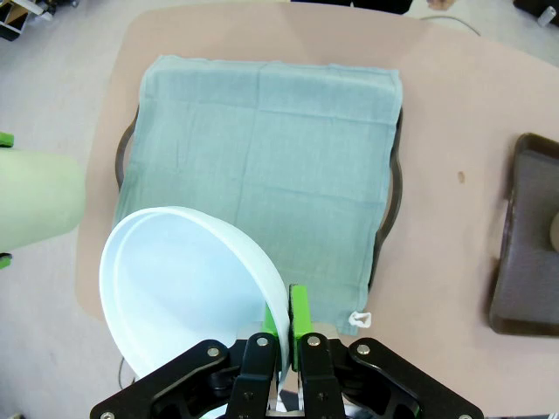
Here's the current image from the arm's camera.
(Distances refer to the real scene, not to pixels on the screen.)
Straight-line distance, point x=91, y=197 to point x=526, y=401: 84.2 cm.
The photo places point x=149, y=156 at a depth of 46.3 cm.
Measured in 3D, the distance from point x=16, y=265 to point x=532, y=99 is 264.5 cm.
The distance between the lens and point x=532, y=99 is 35.4 cm.
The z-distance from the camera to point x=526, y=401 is 35.1 cm.
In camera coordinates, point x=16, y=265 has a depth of 165.3 cm.
